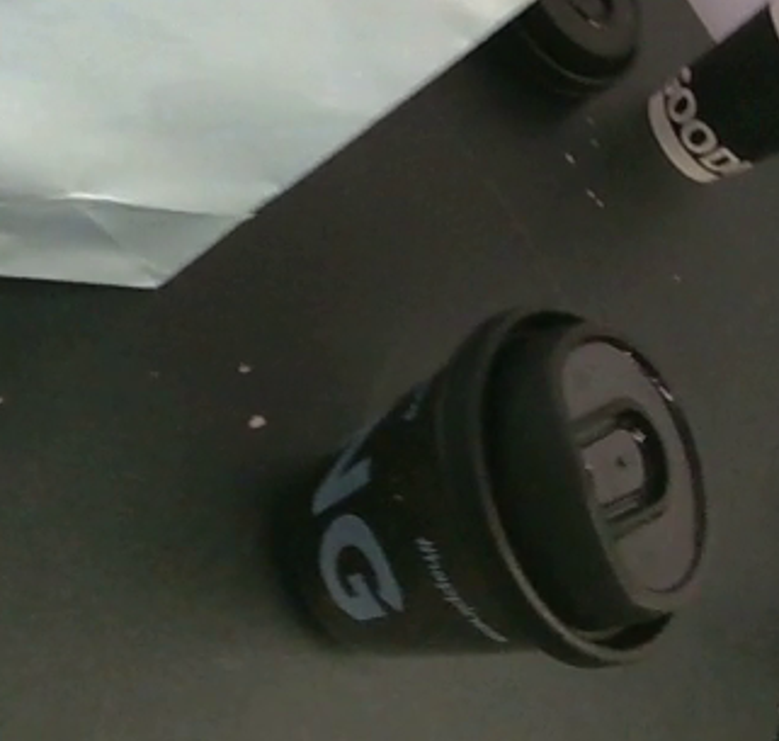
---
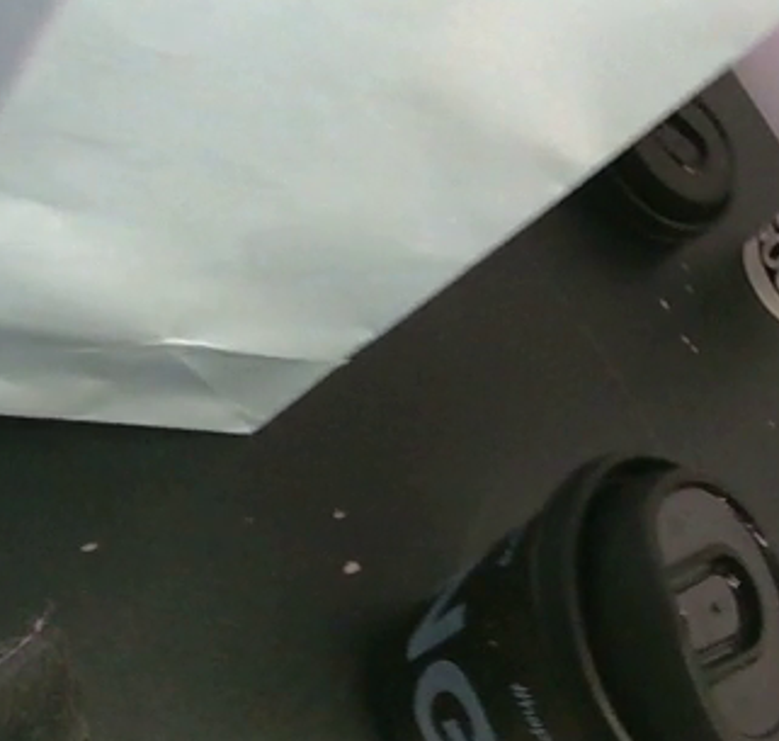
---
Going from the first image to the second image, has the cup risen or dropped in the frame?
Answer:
dropped
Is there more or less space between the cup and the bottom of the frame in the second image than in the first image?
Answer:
less
